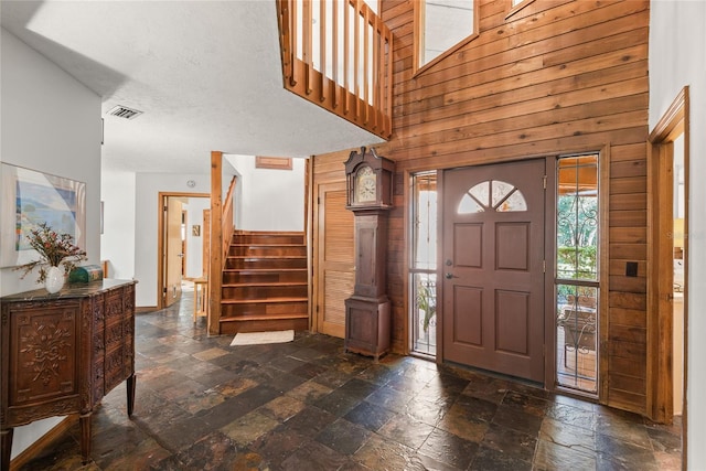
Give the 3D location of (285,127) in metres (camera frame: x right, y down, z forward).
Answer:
(-0.68, -1.09, 3.13)

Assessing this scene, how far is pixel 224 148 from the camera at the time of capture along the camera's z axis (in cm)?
391

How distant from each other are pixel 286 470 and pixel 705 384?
1924 mm

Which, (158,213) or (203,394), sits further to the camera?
(158,213)

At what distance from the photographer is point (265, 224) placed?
642cm

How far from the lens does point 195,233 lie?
880 cm

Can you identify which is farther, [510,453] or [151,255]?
[151,255]

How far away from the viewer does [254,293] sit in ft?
14.4

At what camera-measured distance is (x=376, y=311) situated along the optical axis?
3232 mm

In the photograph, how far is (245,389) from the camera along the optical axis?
8.57 ft

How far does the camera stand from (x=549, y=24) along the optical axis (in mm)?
2590

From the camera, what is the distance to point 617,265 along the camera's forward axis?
2.35 meters

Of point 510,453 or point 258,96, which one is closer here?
point 510,453

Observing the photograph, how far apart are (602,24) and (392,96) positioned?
184 cm

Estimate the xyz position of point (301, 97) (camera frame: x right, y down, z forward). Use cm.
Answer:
(-41, -109, 246)

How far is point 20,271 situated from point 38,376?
631 millimetres

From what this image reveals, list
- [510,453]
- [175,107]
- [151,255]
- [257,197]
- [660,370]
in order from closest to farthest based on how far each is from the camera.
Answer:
[510,453] → [660,370] → [175,107] → [151,255] → [257,197]

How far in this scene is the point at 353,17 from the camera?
3.20 m

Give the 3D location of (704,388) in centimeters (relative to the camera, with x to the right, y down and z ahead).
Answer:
(134, 58, 118)

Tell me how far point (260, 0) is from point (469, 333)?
9.85 ft

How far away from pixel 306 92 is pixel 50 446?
9.58ft

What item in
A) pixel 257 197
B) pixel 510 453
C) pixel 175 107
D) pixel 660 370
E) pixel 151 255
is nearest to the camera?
pixel 510 453

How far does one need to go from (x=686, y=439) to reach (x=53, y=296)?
3265 mm
